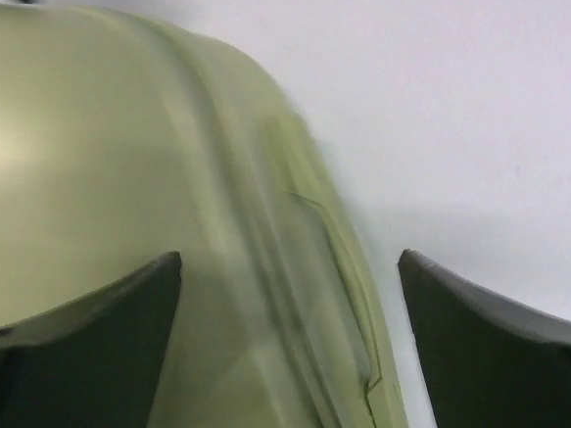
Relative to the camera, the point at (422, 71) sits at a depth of 9.5 in.
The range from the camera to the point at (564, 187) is 8.8 in.
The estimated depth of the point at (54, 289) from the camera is 5.7 in.
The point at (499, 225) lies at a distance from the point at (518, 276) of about 1.5 in.
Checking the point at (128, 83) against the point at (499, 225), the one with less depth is the point at (128, 83).
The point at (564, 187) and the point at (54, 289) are 10.7 in apart.
